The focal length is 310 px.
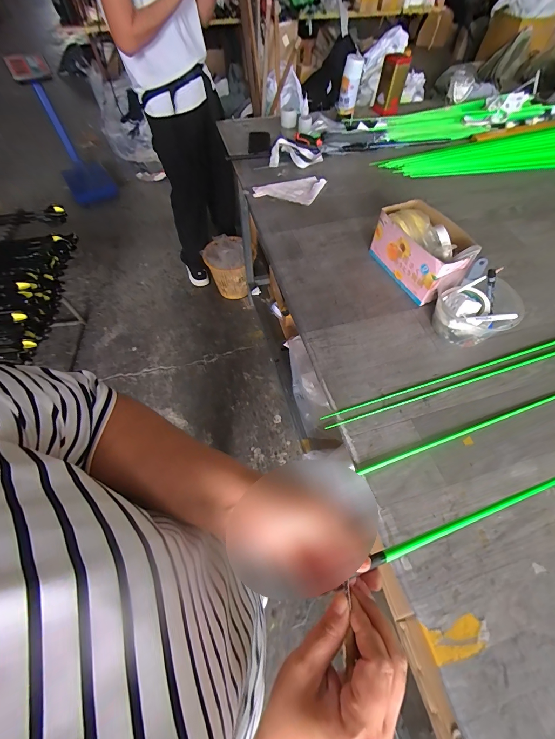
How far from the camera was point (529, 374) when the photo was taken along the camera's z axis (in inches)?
24.66

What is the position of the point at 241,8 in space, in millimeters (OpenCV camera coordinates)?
(-219, -2207, 1865)

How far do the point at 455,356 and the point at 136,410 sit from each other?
24.70 inches

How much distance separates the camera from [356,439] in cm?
55.3

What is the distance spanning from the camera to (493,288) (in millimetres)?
635

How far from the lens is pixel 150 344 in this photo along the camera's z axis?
1.652m

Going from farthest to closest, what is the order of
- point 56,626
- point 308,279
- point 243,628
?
point 308,279 > point 243,628 > point 56,626

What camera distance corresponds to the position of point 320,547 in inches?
9.71

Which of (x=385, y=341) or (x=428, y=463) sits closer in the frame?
(x=428, y=463)

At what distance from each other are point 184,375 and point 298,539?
55.95 inches

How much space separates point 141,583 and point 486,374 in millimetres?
694

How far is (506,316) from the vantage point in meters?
0.596

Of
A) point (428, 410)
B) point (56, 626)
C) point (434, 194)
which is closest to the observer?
point (56, 626)

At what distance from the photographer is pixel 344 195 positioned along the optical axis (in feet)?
3.196

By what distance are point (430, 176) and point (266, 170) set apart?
0.545 meters

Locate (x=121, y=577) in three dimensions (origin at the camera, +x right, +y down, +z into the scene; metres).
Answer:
(-0.083, 0.111, 0.162)

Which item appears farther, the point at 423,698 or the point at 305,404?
the point at 305,404

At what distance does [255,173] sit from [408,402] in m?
0.919

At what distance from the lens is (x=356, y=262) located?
2.650 feet

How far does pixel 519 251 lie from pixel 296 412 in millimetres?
882

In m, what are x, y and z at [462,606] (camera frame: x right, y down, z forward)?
(0.265, 0.339, 0.437)

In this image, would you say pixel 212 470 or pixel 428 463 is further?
pixel 428 463

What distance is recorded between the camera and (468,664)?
0.404 m
